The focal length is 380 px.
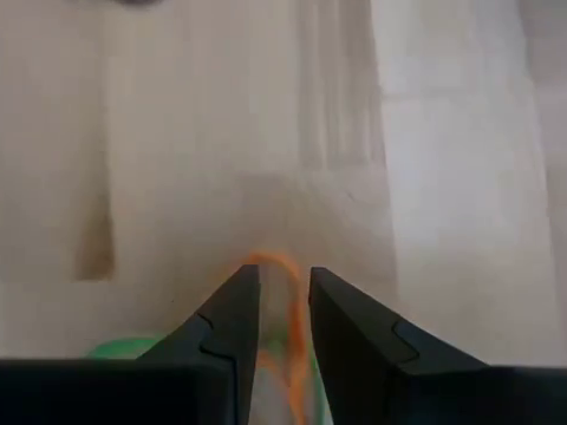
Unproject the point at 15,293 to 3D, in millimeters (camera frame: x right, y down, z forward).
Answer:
(-96, 29, 128)

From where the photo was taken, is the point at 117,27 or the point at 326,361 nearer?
the point at 326,361

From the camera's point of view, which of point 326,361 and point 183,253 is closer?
point 326,361

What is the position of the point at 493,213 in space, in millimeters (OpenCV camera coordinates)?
(64, 0, 123)

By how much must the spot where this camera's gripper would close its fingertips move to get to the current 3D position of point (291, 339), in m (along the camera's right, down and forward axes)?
(0.001, 0.022, 0.015)

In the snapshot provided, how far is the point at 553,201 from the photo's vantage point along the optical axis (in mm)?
123

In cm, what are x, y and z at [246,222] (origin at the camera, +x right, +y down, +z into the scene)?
(-1.3, 0.3, 12.6)

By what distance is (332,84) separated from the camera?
126mm

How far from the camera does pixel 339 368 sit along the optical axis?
0.081 meters

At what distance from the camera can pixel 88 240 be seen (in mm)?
128

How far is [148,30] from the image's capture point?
0.422 feet

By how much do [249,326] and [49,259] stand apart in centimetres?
9.2

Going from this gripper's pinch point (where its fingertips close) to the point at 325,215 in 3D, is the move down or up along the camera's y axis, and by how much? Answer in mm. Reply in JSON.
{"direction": "up", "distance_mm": 18}

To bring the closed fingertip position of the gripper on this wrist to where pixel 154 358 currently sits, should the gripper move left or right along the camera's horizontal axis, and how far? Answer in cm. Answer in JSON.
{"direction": "left", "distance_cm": 2.1}

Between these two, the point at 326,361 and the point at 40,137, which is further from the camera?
the point at 40,137

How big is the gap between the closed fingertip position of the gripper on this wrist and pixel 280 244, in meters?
0.018

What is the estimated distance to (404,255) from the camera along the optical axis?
0.407 ft

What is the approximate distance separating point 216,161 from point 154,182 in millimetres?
23

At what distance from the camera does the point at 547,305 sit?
122 millimetres

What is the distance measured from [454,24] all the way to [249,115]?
0.230ft

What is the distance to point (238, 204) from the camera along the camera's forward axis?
12.6 centimetres

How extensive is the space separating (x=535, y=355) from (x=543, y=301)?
17 millimetres

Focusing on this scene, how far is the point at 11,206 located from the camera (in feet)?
0.424

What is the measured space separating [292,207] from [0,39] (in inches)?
4.83

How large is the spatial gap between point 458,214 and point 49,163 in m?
0.139
